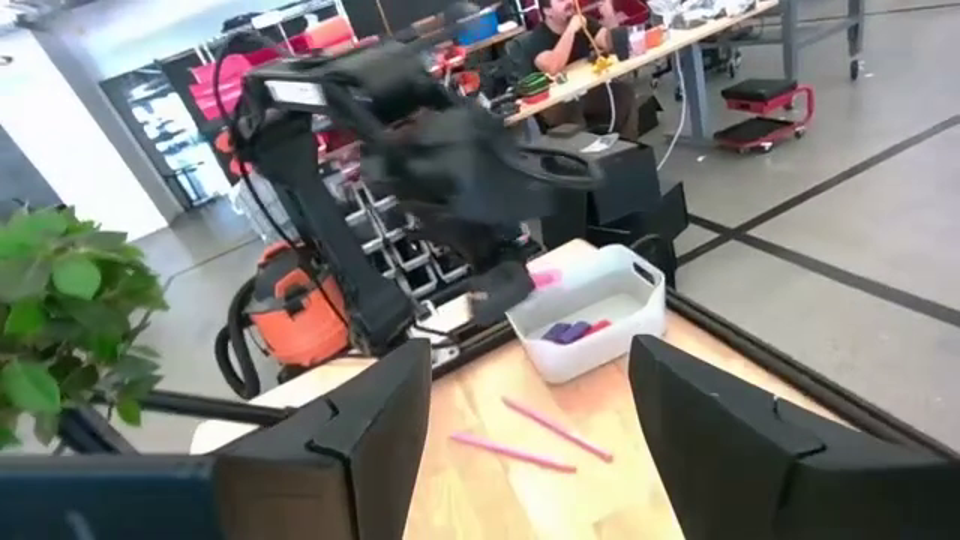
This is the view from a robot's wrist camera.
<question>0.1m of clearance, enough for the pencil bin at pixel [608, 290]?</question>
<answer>no</answer>
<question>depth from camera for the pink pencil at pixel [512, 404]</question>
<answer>roughly 0.615m</answer>
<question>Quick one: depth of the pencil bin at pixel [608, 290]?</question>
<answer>roughly 0.725m</answer>
